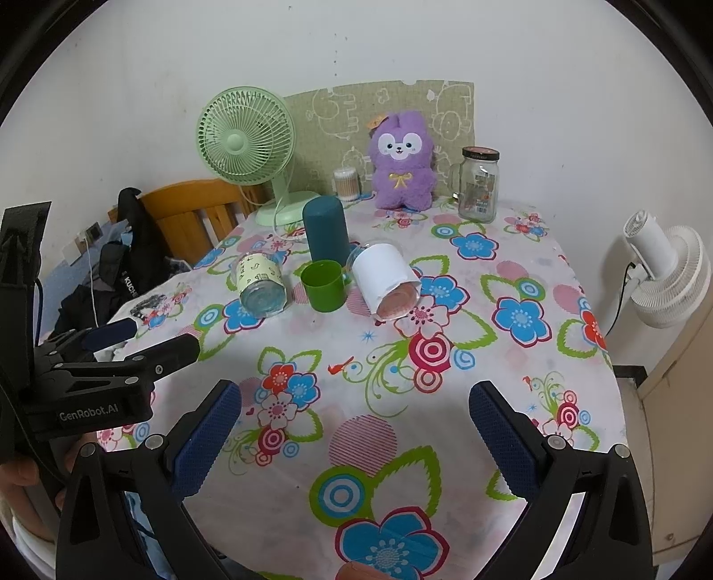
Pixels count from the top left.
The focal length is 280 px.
[request] Checking: how far is the spot at 394,159 from my camera right now? In centimeters, please. Write numbers in words.
[reply] forty-nine centimetres
[request] How far does the spot at 178,155 lie from the point of view of this shot? In centimeters, please. Write numbers in words.
[reply] sixty-eight centimetres
[request] Verify: the spot at 404,400 has smaller depth from the camera than the spot at 144,403. Write 1 for yes and 0 for no.
[reply] 0
[request] Need the farther of the spot at 231,97 and the spot at 476,374 from the camera.
[reply] the spot at 231,97
[request] Please give distance of the spot at 404,400 from the spot at 476,374. In centimeters, please. Write numbers in words.
[reply] eight centimetres
